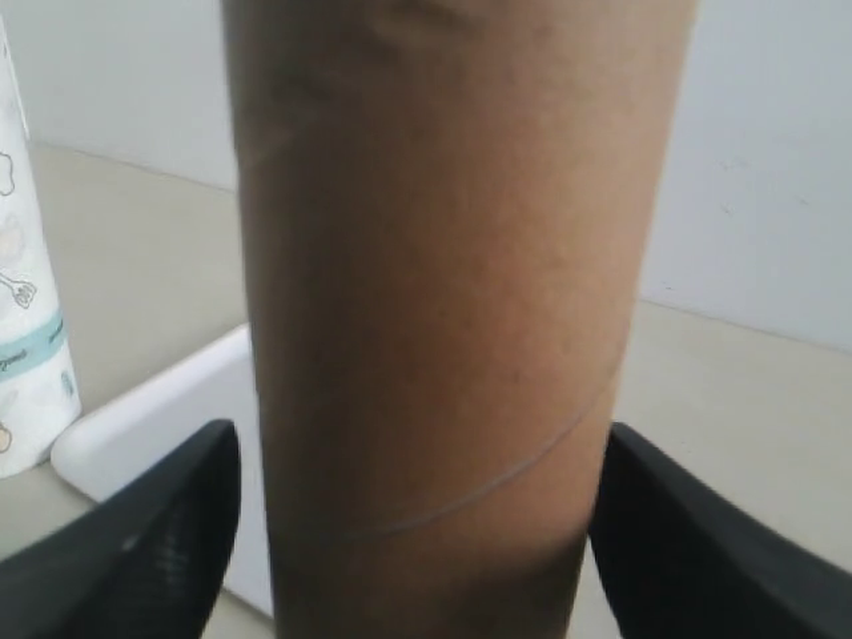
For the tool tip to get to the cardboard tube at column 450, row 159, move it zero centimetres right, six centimetres up and four centimetres back.
